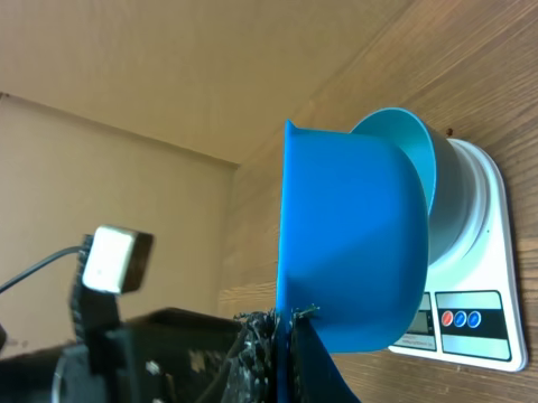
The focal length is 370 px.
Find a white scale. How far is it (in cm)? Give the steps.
Position in the image: (464, 330)
Edges: (455, 362), (504, 191)
Size in the image = √((504 − 455)² + (362 − 191)²) = 178 px
True size ≈ 15.8 cm
Depth = focal length × true size / size in the image = 370 × 15.8 / 178 = 32.8 cm
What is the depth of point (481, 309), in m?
0.307
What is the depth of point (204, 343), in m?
0.215
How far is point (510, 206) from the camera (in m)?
0.323
